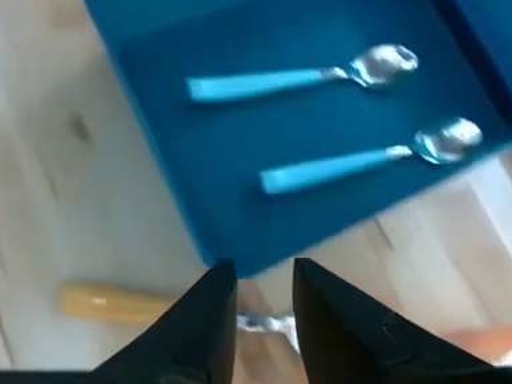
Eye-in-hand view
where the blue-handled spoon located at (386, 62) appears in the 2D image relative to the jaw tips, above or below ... above
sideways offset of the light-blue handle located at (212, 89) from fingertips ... left 2.4 cm
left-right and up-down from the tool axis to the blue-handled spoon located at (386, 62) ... right 9.1 cm / up 4.2 cm
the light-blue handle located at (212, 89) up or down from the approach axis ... up
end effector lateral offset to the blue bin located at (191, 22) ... left 4.0 cm
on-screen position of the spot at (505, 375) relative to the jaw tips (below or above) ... below
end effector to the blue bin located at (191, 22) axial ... 22.8 cm
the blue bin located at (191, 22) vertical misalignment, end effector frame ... up 6.8 cm
